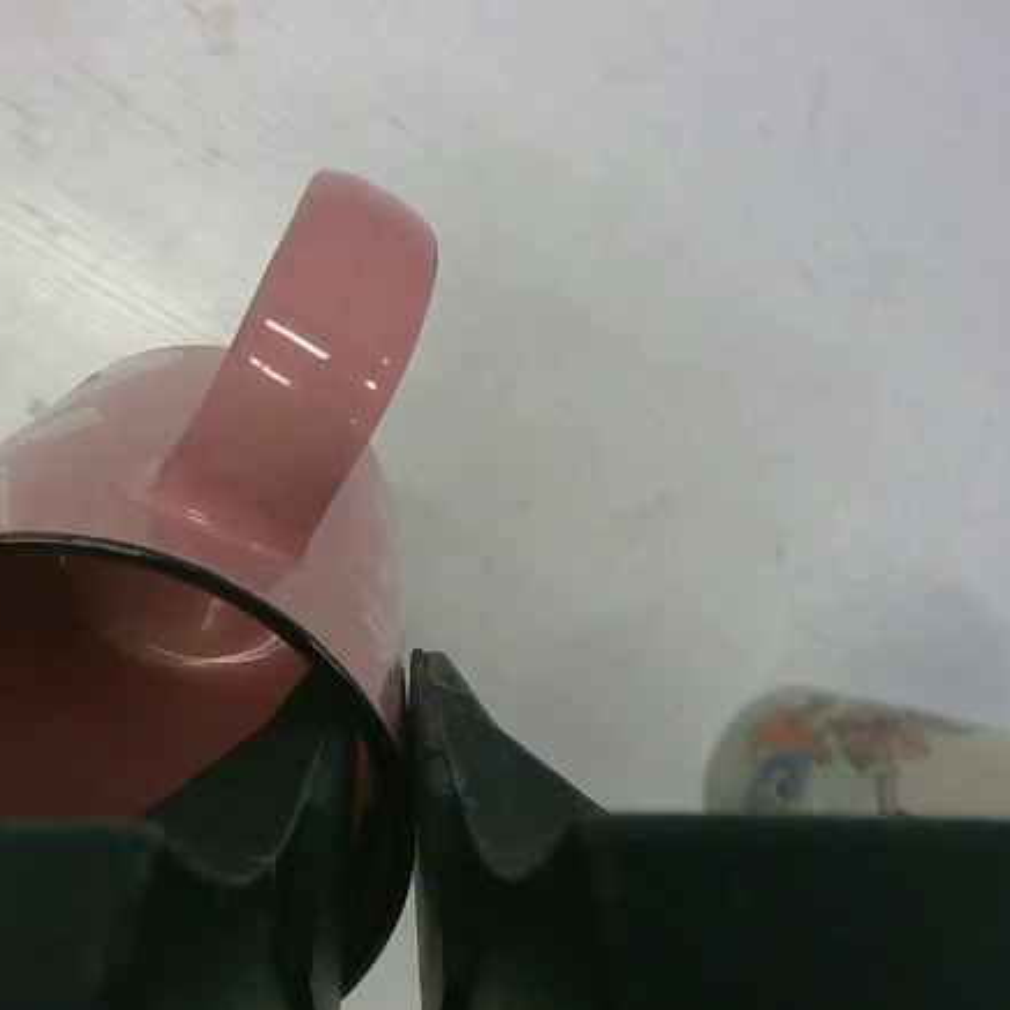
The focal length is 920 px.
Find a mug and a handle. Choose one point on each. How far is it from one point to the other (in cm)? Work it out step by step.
Mug: at (105, 608), depth ≈ 20.6 cm
Handle: at (304, 383), depth ≈ 9.8 cm
Difference in the image plane ≈ 6.4 cm
Depth difference = 20.6 - 9.8 = 10.8 cm
Straight-line distance = √(difference in the image plane² + depth difference²) = √(6.4² + 10.8²) = 12.6 cm
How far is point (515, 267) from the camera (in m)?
0.30
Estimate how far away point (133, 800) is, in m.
0.18
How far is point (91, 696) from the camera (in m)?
0.19
